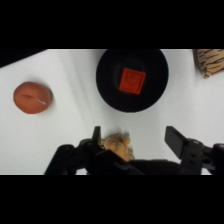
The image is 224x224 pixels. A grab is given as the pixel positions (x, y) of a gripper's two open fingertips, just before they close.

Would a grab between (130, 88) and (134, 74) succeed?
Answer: No

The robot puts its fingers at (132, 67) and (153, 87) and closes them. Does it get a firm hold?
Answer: No

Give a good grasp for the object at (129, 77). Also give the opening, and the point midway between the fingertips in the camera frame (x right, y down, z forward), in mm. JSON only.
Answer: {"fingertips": [[117, 78], [144, 84]], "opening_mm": 78, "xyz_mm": [51, -90, 335]}

